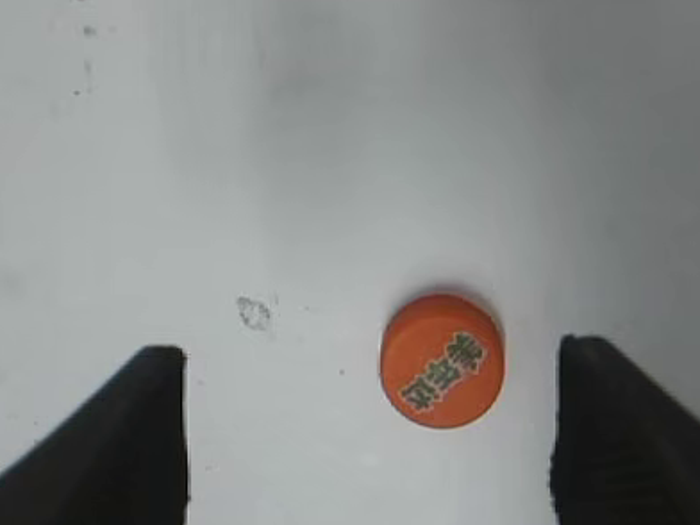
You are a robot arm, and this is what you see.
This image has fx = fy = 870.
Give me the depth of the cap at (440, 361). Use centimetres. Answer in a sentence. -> The range from the camera to the cap at (440, 361) is 19.9 cm.
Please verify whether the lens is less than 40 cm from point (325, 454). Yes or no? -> Yes
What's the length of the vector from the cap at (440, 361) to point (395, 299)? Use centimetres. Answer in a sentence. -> Measured point to point, the cap at (440, 361) and point (395, 299) are 1.9 cm apart.
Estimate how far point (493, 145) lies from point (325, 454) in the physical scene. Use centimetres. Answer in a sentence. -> Taking depth into account, point (325, 454) and point (493, 145) are 8.8 cm apart.
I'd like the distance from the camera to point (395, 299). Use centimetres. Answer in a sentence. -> Seen from the camera, point (395, 299) lies at a depth of 20.8 cm.
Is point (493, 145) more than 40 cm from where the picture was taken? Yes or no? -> No
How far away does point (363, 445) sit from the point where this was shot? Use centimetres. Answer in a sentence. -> The distance between the camera and point (363, 445) comes out to 22.0 cm.
